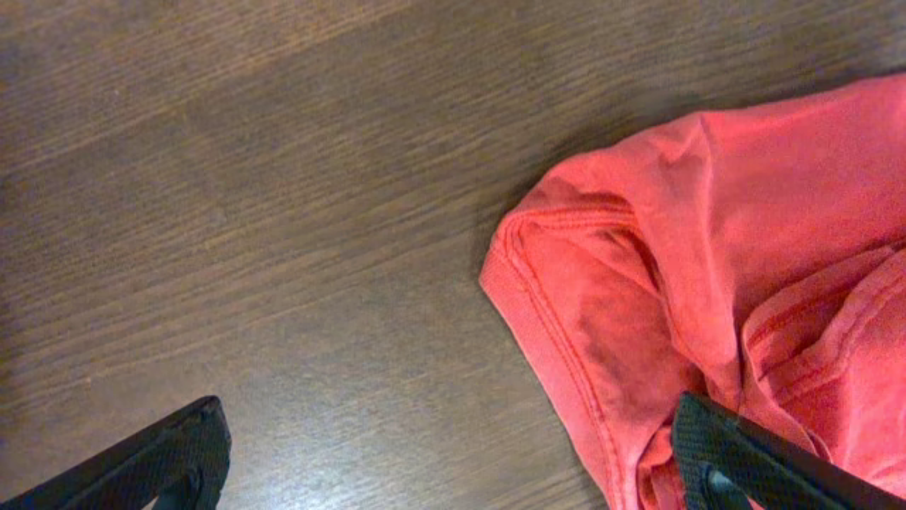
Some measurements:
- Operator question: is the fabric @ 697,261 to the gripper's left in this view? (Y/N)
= N
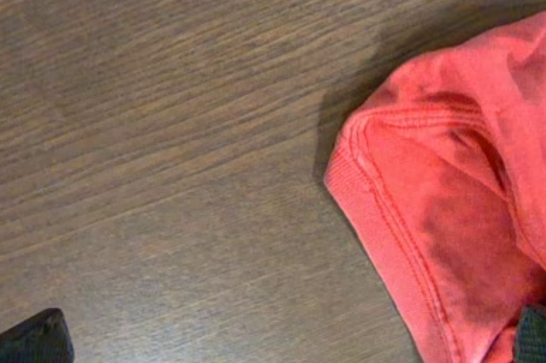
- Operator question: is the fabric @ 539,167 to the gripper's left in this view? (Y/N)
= N
